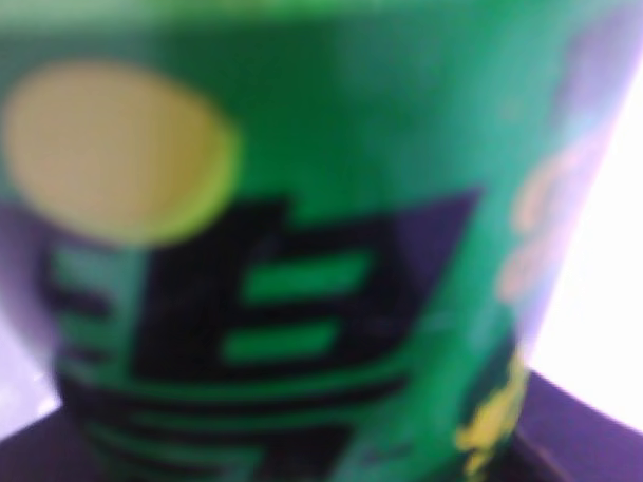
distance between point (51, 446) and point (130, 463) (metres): 0.011
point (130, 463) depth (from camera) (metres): 0.062
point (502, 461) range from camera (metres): 0.063
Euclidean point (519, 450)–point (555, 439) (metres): 0.006
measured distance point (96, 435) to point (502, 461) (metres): 0.050
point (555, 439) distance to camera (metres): 0.065
